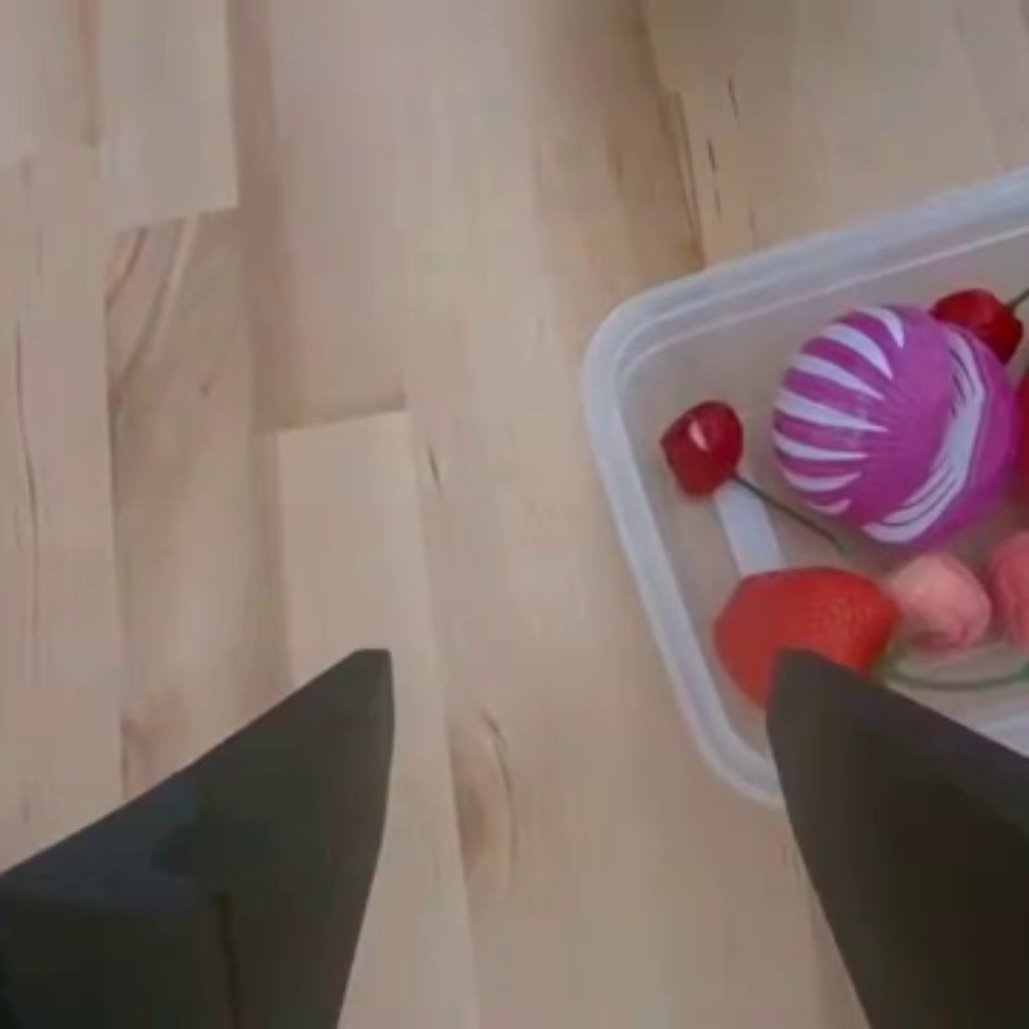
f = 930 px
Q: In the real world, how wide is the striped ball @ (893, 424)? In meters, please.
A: 0.057
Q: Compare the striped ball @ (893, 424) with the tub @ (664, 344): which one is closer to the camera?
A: striped ball
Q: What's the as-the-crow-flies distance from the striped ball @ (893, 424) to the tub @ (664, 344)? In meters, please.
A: 0.077
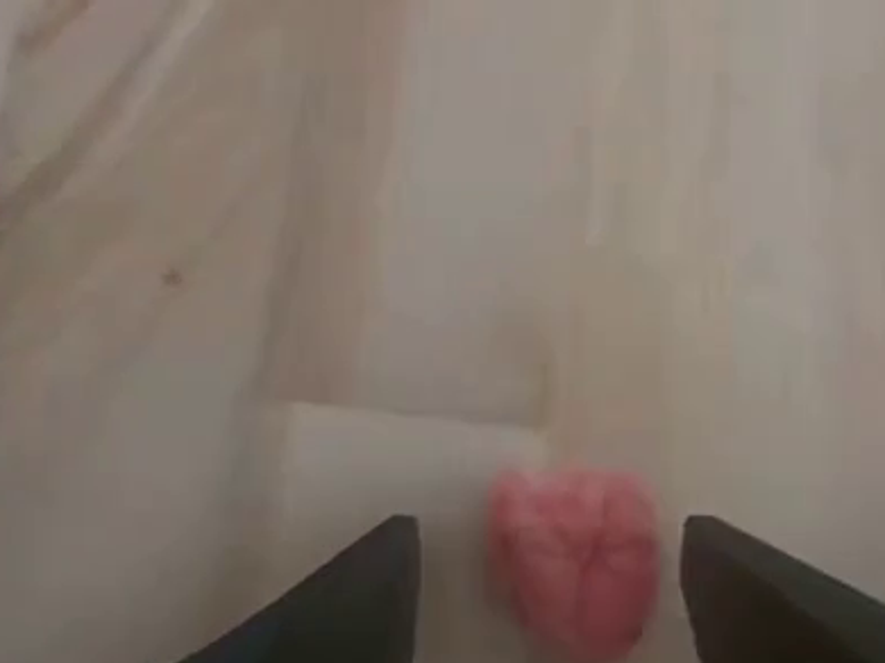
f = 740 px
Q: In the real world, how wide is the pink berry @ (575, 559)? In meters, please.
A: 0.026
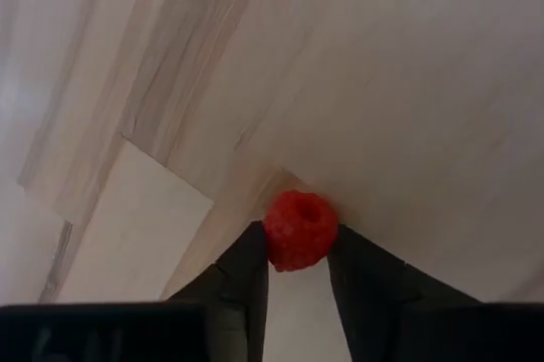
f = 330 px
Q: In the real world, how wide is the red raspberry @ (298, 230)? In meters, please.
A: 0.021
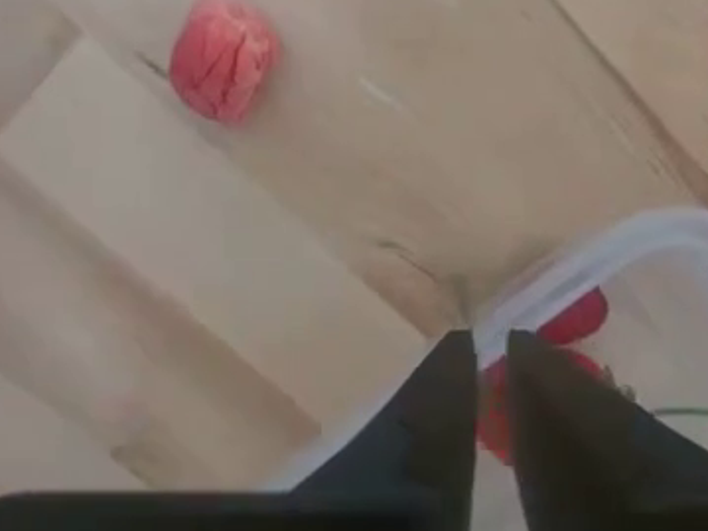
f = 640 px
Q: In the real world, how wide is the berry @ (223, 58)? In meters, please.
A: 0.022
